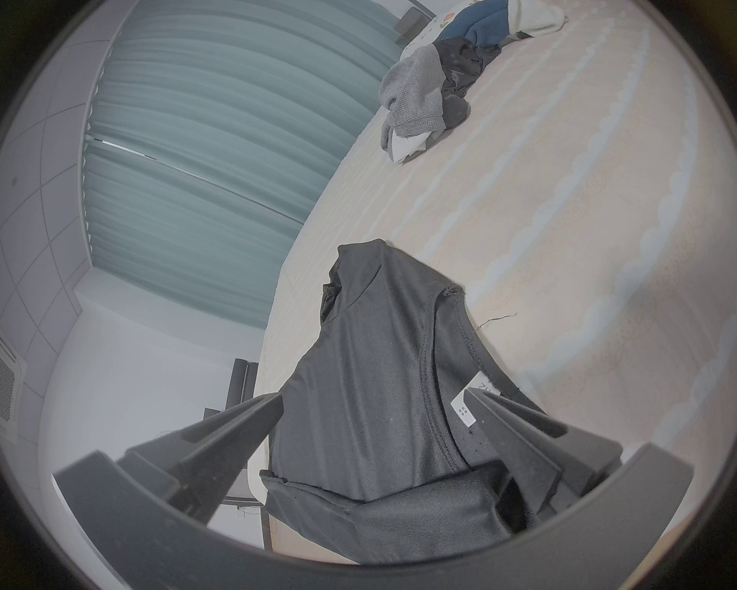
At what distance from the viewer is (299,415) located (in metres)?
0.341

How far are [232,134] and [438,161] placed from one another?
1.652 metres

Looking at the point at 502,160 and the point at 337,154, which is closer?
the point at 502,160

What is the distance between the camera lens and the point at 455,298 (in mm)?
157

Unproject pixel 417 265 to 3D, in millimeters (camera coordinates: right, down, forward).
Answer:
(52, -32, 204)

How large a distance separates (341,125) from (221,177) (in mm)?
1013

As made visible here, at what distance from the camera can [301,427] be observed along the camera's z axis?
0.320 m

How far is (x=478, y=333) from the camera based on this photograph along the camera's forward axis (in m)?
0.136

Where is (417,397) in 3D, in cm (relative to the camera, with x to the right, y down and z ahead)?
(4.1, 8.4, 15.1)

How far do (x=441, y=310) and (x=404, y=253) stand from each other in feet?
0.313

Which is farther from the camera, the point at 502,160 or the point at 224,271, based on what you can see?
the point at 224,271

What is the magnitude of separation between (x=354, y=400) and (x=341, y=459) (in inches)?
3.10

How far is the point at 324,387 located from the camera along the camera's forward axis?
29.0cm

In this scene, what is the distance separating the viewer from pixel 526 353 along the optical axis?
103 mm

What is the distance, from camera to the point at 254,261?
1824 mm

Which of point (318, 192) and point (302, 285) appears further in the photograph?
point (318, 192)

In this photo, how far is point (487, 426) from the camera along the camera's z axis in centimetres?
6.6

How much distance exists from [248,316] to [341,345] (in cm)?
261.0

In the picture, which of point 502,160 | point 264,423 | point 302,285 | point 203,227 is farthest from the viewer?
point 203,227

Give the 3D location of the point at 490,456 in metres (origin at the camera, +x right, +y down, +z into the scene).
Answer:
(0.075, 0.099, 0.090)

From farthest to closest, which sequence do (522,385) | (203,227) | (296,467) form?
(203,227), (296,467), (522,385)

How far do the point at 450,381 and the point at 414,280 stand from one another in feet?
0.331

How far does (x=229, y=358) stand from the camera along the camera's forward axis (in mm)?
1991
